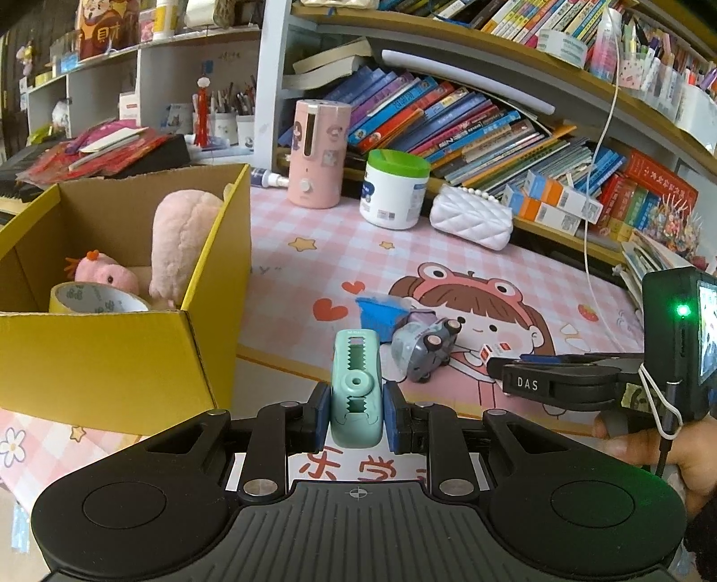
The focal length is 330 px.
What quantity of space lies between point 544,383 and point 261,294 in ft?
0.87

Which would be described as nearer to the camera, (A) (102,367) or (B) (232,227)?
(A) (102,367)

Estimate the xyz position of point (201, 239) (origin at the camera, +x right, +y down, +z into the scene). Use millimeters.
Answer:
(-129, -56, 247)

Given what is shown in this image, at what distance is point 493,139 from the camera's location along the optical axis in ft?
1.67

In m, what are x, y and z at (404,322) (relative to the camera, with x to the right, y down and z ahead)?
(0.037, 0.011, 0.279)

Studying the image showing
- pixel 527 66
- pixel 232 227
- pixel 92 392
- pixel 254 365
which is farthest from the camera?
pixel 527 66

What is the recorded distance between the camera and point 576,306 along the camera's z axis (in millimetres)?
407

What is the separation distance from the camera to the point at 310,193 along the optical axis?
478 millimetres

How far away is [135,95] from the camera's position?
1.942 ft

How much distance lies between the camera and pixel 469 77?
0.43m

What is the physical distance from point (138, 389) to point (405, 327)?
0.20 meters

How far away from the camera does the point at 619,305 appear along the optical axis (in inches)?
17.22

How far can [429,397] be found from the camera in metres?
0.26

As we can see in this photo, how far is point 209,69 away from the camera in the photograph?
70.6 cm

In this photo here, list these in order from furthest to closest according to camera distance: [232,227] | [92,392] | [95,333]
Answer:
1. [232,227]
2. [92,392]
3. [95,333]

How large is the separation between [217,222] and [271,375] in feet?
0.41

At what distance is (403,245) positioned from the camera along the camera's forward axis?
0.45 metres

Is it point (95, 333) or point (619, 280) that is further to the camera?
point (619, 280)

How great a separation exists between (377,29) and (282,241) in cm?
44.7

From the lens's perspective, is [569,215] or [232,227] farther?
[569,215]

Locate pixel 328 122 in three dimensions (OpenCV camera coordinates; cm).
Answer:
(-4.4, -25.8, 41.1)

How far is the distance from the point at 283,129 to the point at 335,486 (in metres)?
0.62

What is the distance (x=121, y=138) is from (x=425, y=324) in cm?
72.6
